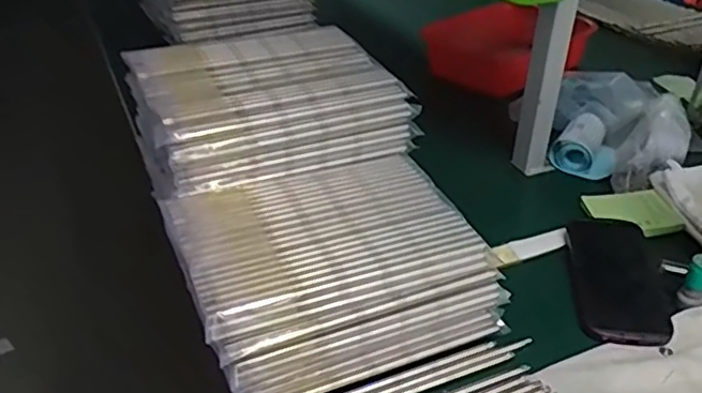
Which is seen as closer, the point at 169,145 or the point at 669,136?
the point at 169,145

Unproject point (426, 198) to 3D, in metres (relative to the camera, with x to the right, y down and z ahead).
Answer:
(0.070, 0.002, 0.606)

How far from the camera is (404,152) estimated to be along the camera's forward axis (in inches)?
26.47

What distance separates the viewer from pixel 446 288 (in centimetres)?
53.2

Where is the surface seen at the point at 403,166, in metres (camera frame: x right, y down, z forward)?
(0.053, -0.030, 0.654)

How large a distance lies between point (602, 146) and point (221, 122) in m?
0.56

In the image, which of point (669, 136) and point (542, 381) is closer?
point (542, 381)

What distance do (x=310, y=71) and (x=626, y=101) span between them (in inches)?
18.57

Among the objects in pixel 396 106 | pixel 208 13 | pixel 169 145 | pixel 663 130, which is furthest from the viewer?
pixel 208 13

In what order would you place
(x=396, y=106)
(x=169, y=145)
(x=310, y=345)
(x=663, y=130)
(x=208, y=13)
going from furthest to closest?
1. (x=208, y=13)
2. (x=663, y=130)
3. (x=396, y=106)
4. (x=169, y=145)
5. (x=310, y=345)

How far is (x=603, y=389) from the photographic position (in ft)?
1.76

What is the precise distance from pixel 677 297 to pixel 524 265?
150 millimetres

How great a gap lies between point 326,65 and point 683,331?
432 mm

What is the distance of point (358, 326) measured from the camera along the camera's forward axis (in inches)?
20.01

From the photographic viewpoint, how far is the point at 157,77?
0.65m

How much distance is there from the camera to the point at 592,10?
1367 millimetres

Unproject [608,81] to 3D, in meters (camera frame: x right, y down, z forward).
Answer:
(0.354, -0.158, 0.891)

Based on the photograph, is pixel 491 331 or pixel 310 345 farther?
pixel 491 331

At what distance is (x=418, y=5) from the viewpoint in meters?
1.67

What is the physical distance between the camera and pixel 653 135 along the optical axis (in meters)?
0.78

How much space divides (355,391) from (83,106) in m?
0.92

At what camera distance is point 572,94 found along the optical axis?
0.93 metres

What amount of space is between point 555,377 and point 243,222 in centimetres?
29.9
